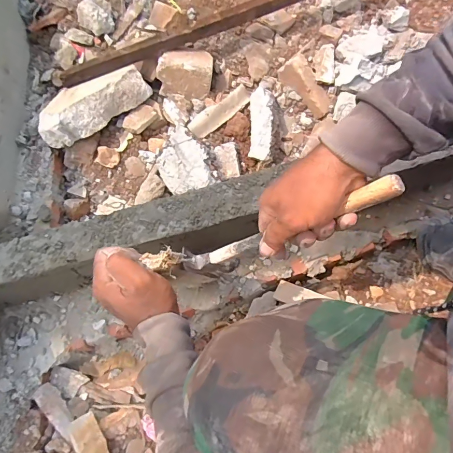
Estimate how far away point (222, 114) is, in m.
0.88
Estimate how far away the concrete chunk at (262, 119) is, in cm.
84.6
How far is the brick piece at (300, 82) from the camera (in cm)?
87.9
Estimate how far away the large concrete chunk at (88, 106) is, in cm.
85.2
